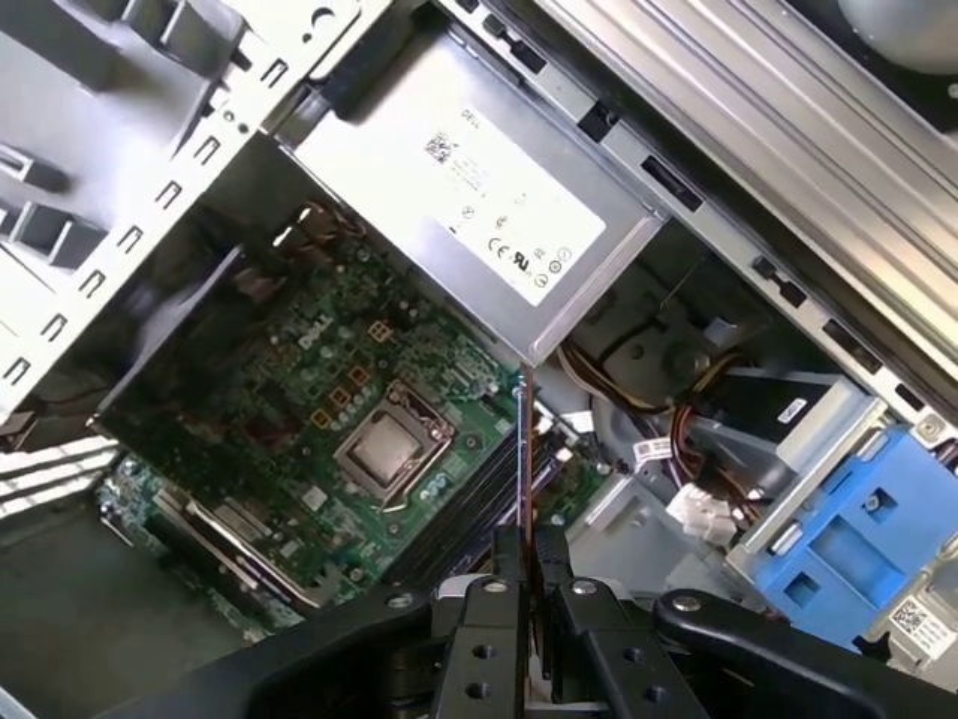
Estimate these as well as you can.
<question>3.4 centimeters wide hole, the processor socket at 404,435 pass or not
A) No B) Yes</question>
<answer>A</answer>
